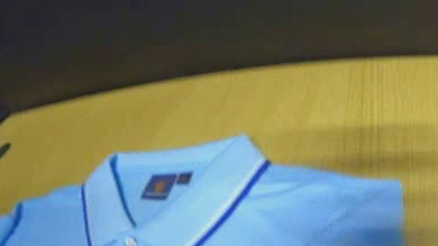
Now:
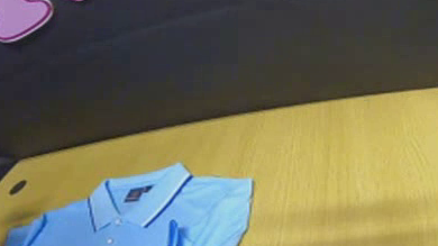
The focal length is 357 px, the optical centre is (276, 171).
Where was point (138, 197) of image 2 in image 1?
[167, 192]
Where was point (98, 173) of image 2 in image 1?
[107, 141]
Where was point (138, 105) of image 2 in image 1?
[177, 34]
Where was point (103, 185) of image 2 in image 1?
[108, 164]
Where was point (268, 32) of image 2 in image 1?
out of view
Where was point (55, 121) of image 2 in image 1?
[48, 62]
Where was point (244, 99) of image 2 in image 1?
[357, 36]
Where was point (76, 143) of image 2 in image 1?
[81, 93]
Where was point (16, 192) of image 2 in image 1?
out of view
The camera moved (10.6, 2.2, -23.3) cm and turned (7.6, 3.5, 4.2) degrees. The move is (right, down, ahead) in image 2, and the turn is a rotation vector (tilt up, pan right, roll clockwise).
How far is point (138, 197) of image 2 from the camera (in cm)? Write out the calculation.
Match in image 1: (167, 192)
Lens distortion: too large to triangulate
Depth ≈ 51.5 cm
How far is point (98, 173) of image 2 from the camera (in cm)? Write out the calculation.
Match in image 1: (107, 141)
Lens distortion: too large to triangulate
Depth ≈ 62.9 cm
